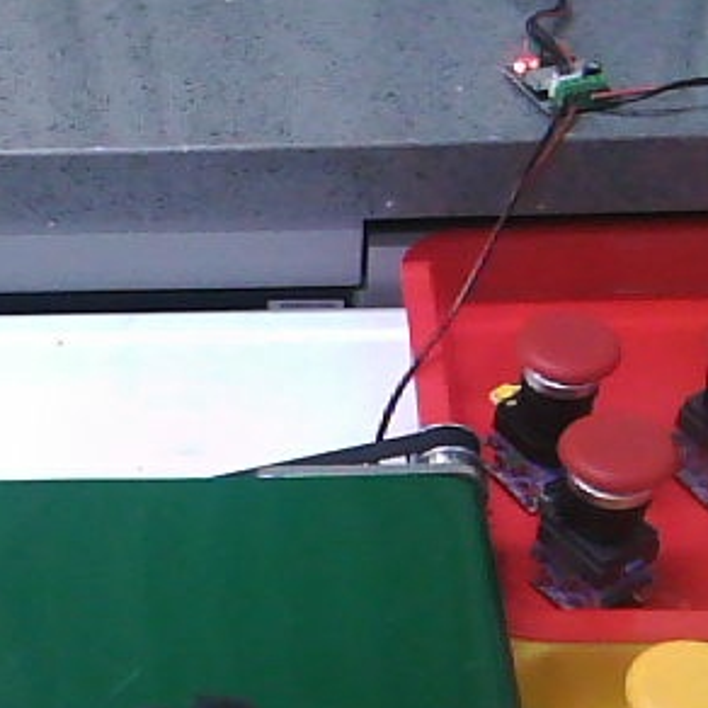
Would the red cap at column 566, row 345 make it through a 0.088 m-wide passage?
a: No
b: Yes
b
How far is the red cap at column 566, row 345 from where the picture was taken?
a: 0.708 m
b: 0.441 m
c: 0.172 m
d: 0.275 m
b
